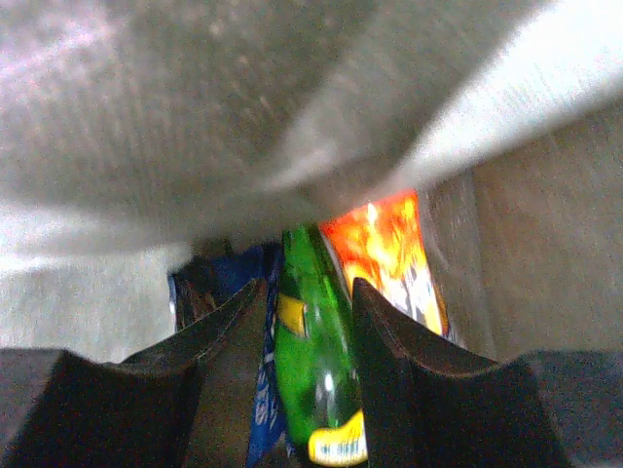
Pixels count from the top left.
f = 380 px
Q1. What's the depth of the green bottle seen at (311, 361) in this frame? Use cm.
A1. About 23.3 cm.

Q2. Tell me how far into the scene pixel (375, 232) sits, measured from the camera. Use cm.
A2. Roughly 21.6 cm.

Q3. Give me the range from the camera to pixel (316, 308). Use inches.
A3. Around 9.2 in.

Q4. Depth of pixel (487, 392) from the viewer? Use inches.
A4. Somewhere near 1.7 in.

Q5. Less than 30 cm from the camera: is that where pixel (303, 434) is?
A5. yes

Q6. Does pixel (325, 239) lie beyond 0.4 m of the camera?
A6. no

